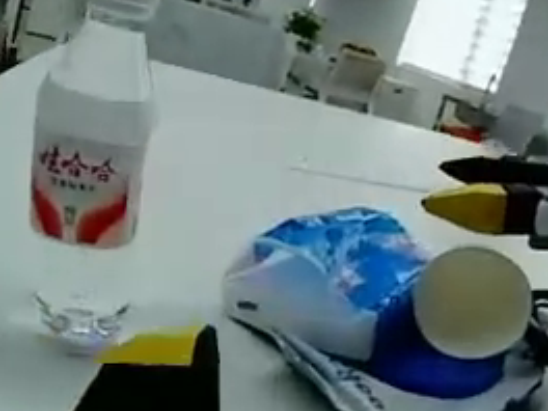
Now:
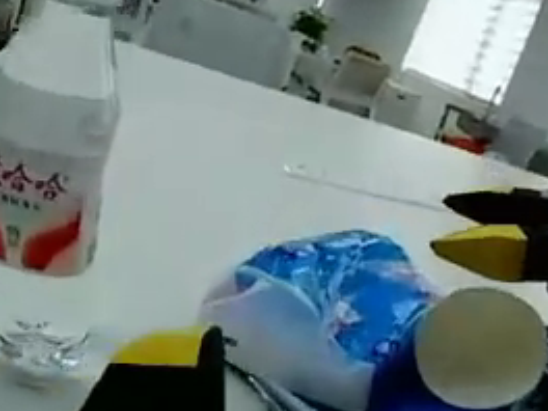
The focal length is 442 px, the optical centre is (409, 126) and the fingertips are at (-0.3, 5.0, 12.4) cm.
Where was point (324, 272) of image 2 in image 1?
[331, 242]
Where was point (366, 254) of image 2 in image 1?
[367, 227]
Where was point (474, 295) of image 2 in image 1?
[464, 254]
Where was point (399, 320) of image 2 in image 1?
[399, 280]
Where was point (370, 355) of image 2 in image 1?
[373, 306]
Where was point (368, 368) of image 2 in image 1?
[371, 316]
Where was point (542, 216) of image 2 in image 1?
[523, 178]
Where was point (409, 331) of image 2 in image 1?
[408, 289]
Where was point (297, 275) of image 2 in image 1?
[307, 242]
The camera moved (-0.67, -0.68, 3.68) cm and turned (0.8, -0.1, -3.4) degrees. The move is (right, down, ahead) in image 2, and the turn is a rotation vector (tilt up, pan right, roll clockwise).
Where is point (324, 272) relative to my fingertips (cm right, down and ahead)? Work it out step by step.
In image 1: (331, 242)
Lens distortion: too large to triangulate
Estimated depth ≈ 22.1 cm
Right of the camera ≈ -4.5 cm
Down from the camera ≈ 7.7 cm
From the fingertips = (right, down, depth) - fingertips = (-4.5, 7.7, 22.1) - (-0.3, 5.0, 12.4) = (-4.2, 2.7, 9.7) cm
Would closing now pinch that exact spot? no
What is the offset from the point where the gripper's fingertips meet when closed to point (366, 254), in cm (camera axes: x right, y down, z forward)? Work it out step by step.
In image 1: (367, 227)
Lens distortion: too large to triangulate
Estimated depth ≈ 27.6 cm
Right of the camera ≈ -2.8 cm
Down from the camera ≈ 8.2 cm
From the fingertips = (right, down, depth) - fingertips = (-2.8, 8.2, 27.6) - (-0.3, 5.0, 12.4) = (-2.5, 3.2, 15.2) cm
Would closing now pinch that exact spot? no
